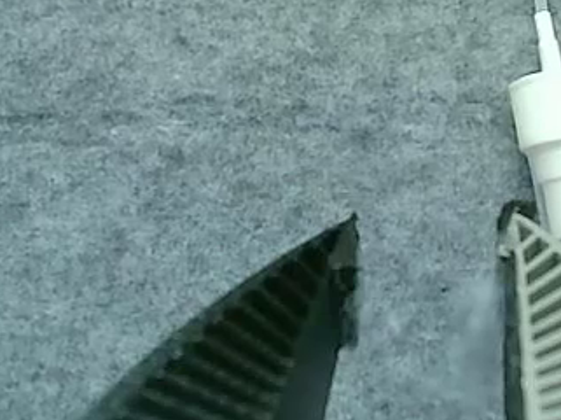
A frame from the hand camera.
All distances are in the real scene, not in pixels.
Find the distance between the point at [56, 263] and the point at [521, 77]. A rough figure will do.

13 cm

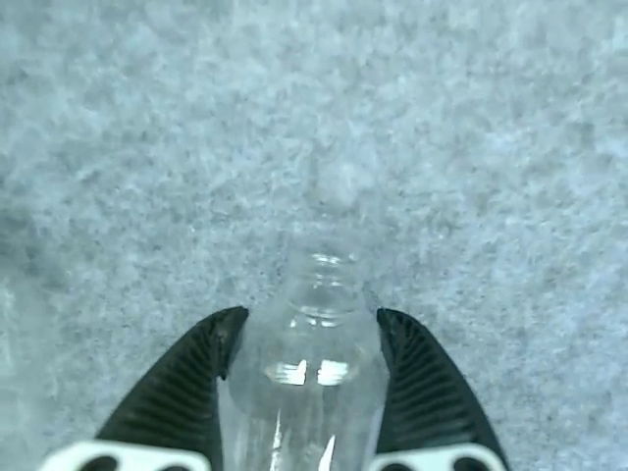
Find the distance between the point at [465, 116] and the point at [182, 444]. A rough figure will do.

9 cm

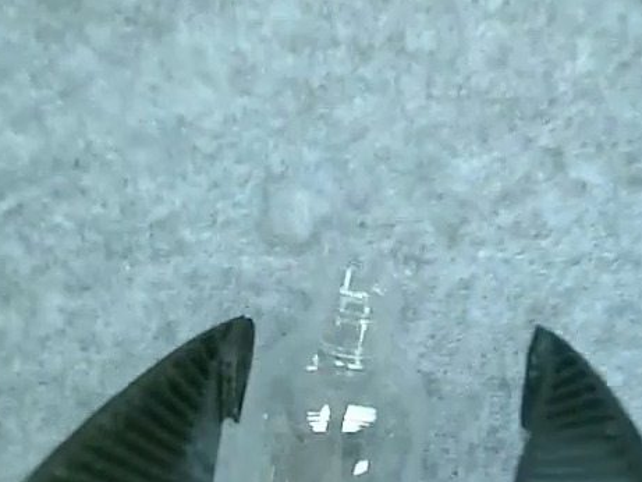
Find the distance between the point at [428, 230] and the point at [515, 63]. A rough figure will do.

4 cm

